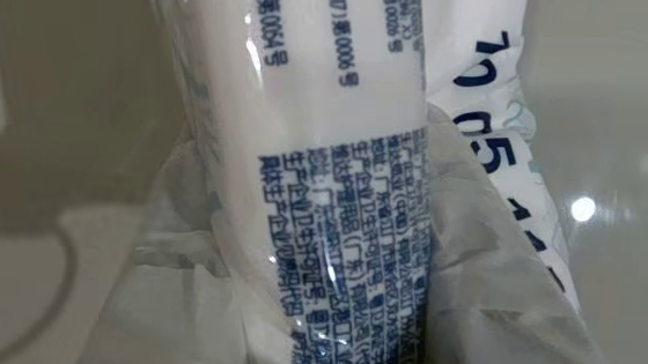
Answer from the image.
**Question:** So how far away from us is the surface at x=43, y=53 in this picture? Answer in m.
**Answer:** approx. 0.366 m

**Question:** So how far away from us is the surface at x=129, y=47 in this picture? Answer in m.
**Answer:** approx. 0.376 m

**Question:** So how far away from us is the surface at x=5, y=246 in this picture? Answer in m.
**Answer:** approx. 0.375 m

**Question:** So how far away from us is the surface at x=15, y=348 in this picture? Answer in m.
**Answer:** approx. 0.382 m

